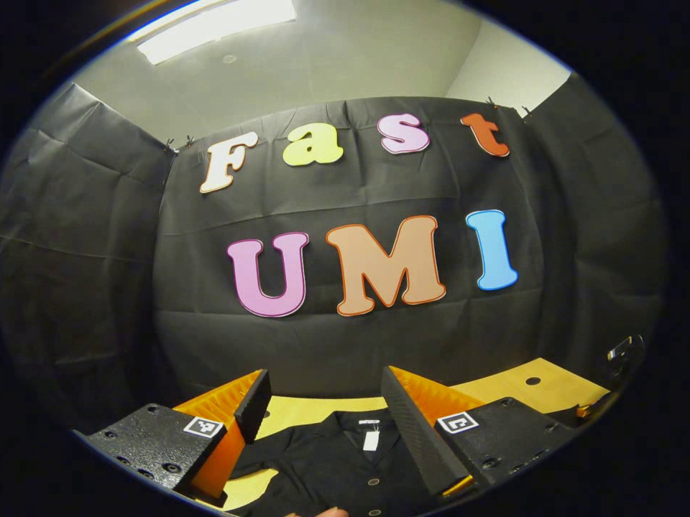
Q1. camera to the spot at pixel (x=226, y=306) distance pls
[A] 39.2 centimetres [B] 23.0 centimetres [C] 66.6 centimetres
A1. [C]

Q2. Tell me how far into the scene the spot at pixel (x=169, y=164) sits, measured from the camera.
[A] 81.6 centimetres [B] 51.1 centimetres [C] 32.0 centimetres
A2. [A]

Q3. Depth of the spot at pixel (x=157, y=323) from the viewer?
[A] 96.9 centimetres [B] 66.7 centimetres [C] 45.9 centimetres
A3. [B]

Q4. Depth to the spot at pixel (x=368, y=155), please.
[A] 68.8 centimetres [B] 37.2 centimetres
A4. [A]

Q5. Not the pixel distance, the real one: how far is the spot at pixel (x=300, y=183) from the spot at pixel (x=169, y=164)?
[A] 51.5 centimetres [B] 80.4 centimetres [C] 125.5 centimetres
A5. [B]

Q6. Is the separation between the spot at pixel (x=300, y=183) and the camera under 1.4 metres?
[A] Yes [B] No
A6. [A]

